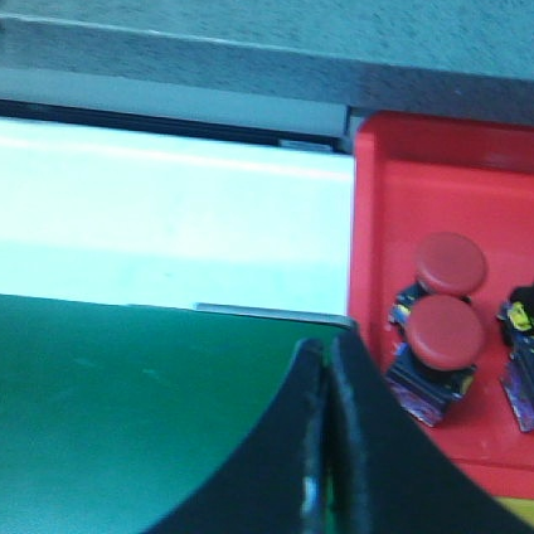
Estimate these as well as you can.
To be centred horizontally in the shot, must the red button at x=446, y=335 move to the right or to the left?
Left.
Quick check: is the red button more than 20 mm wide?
Yes.
